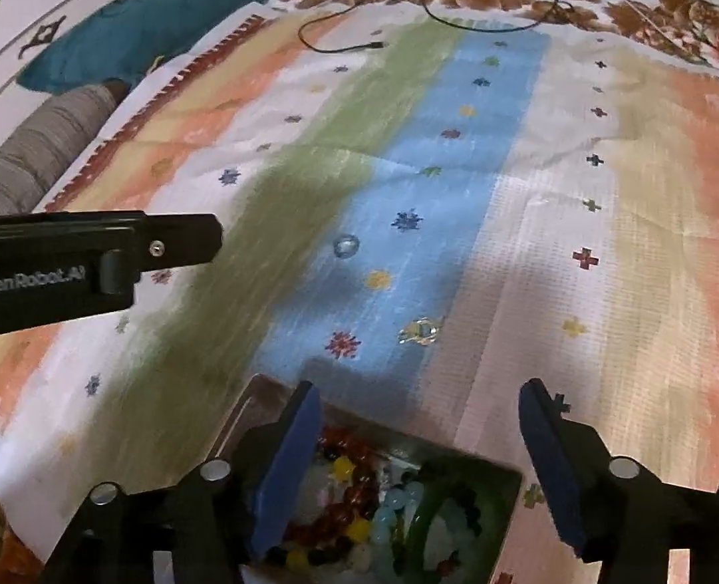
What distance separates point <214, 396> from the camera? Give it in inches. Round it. That's 10 in.
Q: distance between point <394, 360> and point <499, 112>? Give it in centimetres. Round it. It comes to 29 cm.
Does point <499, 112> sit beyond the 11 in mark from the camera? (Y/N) Y
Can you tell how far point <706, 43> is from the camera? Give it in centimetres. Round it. It's 41 cm away.
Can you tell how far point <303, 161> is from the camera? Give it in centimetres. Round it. About 38 cm from the camera.
